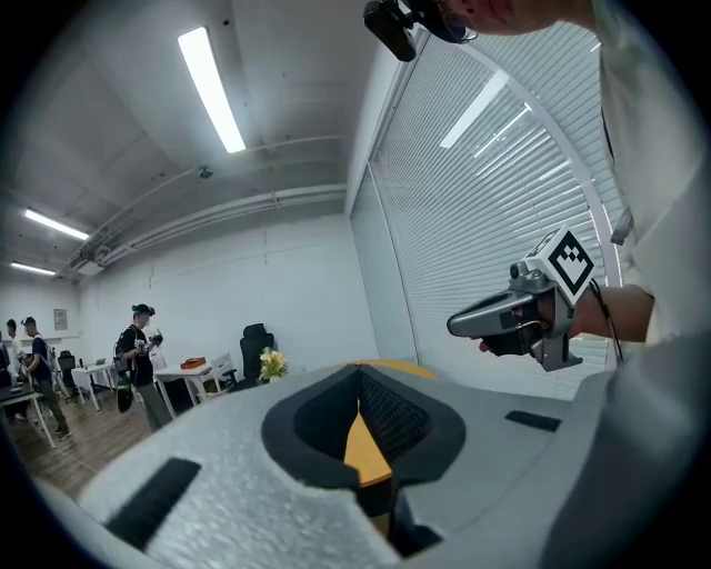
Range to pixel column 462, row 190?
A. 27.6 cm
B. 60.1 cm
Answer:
B.
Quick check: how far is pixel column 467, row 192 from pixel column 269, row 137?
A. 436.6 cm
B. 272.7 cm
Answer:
B.
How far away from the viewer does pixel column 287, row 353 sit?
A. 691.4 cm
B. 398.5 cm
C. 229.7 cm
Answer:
C.
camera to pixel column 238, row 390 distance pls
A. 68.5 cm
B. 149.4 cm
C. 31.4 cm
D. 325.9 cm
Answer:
B.
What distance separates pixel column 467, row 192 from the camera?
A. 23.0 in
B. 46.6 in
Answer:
A.
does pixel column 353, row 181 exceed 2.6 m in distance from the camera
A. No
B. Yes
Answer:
A.
